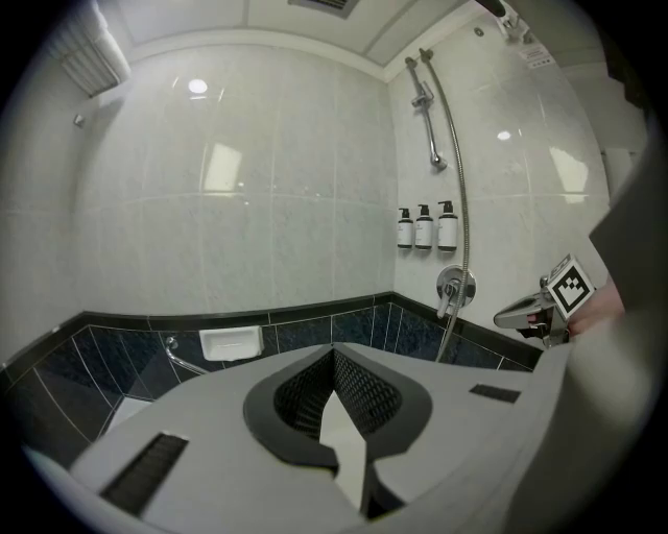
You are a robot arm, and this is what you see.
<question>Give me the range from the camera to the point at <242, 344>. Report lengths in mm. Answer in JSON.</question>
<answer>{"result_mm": 492}</answer>
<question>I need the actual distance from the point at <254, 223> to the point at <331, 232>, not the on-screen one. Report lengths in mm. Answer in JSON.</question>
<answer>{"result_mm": 276}</answer>
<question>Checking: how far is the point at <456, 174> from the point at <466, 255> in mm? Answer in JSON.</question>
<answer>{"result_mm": 282}</answer>
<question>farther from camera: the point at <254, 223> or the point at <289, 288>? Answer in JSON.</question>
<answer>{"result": "point at <289, 288>"}</answer>
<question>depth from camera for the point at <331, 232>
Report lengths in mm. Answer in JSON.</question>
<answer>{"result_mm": 589}</answer>
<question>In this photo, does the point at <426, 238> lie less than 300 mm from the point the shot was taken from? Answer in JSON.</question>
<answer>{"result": false}</answer>
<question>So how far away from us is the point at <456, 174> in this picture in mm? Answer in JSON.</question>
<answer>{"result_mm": 418}</answer>
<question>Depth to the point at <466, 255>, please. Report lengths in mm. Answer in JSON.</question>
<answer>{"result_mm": 421}</answer>
